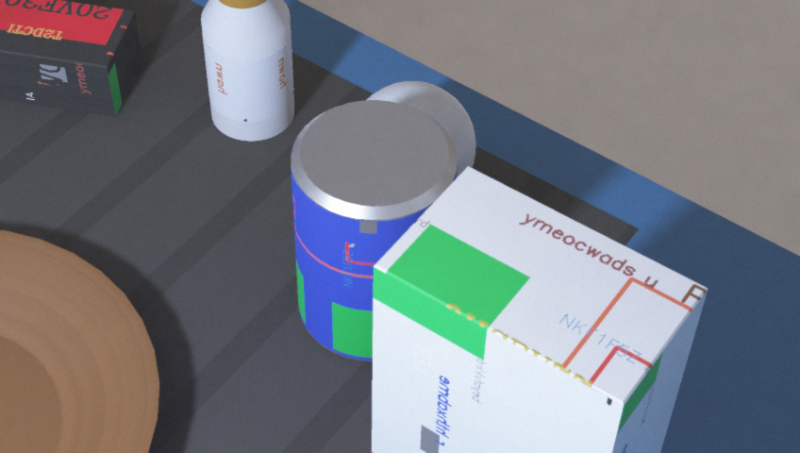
Can you estimate how far point (461, 190) is from the can at (359, 209)?
1. 36 millimeters
2. 77 millimeters
2

Which is farther from the spot the photo was taken from, point (18, 308) or point (398, 449)?
1. point (18, 308)
2. point (398, 449)
1

How far apart, point to point, are point (569, 100) and point (398, 449)?
1. 754 millimeters
2. 1524 millimeters
3. 373 millimeters
4. 3080 millimeters
2

Which is farther away in this picture, point (569, 100) or point (151, 360)?
1. point (151, 360)
2. point (569, 100)
2

Is distance camera to point (274, 216) smaller than 2000 millimeters?
1. No
2. Yes
2

At what distance from the camera does the can at (359, 209) appear?
1. 1654 millimeters
2. 602 millimeters
3. 2743 millimeters
4. 998 millimeters
2

distance camera point (247, 52)
1. 733 millimeters
2. 1428 millimeters
1

Need depth of point (461, 190) from the camera.
1. 536 millimeters
2. 778 millimeters
1

